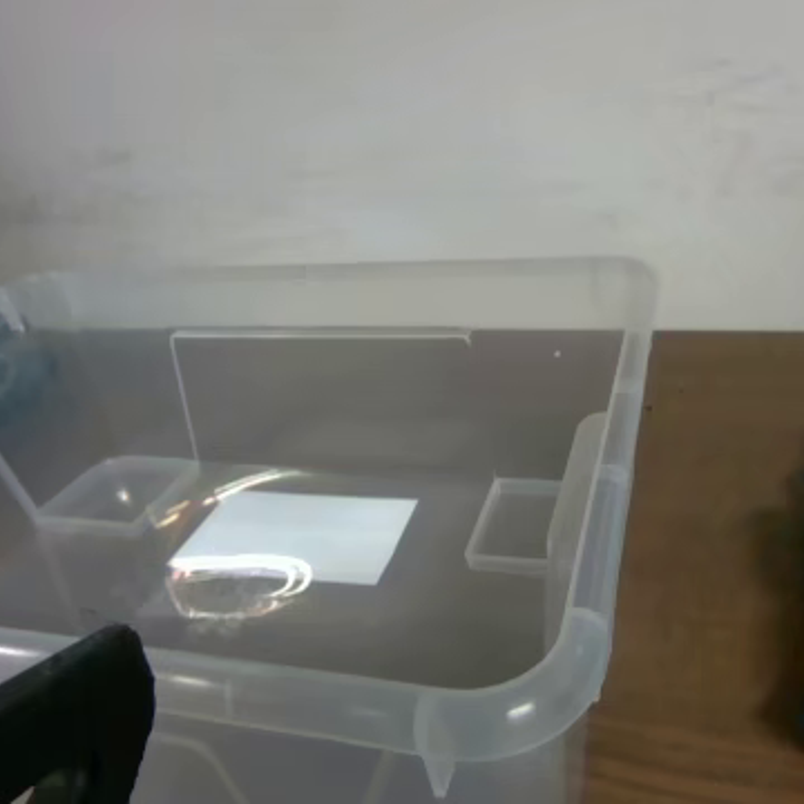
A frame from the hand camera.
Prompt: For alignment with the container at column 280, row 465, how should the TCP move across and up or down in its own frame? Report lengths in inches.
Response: Left: 5.6 in and down: 6.5 in.

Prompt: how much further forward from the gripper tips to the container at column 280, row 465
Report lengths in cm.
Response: 33.9 cm.

